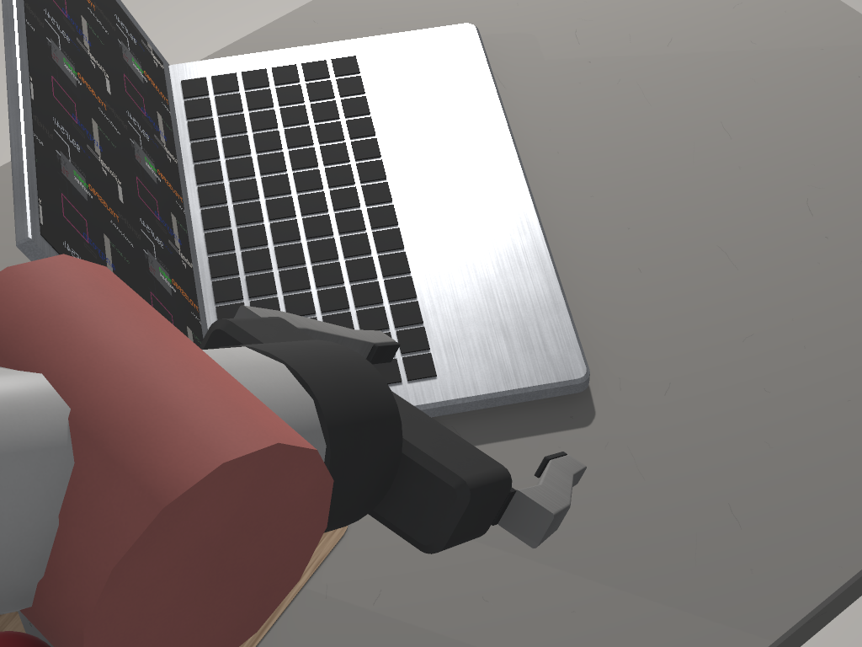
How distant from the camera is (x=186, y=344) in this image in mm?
487

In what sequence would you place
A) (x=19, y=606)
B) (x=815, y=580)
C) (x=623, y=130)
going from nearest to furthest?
1. (x=19, y=606)
2. (x=815, y=580)
3. (x=623, y=130)

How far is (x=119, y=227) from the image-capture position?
0.895 metres

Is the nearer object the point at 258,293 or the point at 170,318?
the point at 170,318

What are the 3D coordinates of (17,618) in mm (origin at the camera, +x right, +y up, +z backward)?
(-204, -145, -864)

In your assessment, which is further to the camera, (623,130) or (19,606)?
(623,130)

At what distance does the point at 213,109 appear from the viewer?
1.080 metres

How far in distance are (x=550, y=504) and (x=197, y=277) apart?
1.301ft

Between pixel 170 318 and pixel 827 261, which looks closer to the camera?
pixel 170 318

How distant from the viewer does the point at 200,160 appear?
41.35 inches

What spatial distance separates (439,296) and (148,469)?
0.549 meters

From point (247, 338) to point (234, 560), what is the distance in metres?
0.162

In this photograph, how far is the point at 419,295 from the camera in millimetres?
980

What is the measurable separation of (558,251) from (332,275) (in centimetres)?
13.3

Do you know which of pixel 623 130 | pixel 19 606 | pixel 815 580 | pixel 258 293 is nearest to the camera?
pixel 19 606

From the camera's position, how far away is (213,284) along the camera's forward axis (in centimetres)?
98.6

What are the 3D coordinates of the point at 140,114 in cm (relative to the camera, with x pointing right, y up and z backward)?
(-16.7, 12.0, -100.6)

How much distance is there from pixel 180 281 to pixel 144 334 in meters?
0.483

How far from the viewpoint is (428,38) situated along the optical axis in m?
1.119

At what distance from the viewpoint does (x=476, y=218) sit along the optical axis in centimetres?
101.7

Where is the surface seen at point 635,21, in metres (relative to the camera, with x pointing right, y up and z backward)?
(0.133, 0.197, -1.146)

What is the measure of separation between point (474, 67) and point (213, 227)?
0.204 m

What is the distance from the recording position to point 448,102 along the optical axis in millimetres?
1080
